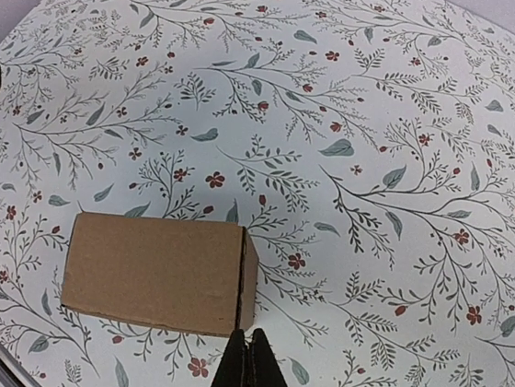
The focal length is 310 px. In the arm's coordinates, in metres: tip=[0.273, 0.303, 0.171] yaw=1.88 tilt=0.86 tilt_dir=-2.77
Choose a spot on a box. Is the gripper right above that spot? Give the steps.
Box: pixel (159, 273)
Spot straight below the gripper: (259, 325)
Error right in the picture ≈ -0.051 m
Error up in the picture ≈ 0.031 m
Picture right, in the arm's axes = (cos(yaw), sin(yaw)) = (cos(1.88), sin(1.88)) = (-0.304, 0.953)
Picture up, in the arm's axes = (-sin(yaw), cos(yaw)) = (-0.953, -0.304)
Move = error right × picture right + error up × picture up = -0.051 × (-0.304, 0.953) + 0.031 × (-0.953, -0.304) = (-0.014, -0.058) m
Goal = tip + move = (0.273, 0.303) + (-0.014, -0.058) = (0.259, 0.245) m
Length of the move = √((-0.014)² + (-0.058)²) = 0.060 m
Lined up (within 0.02 m)? 0.060 ≥ 0.02, so no
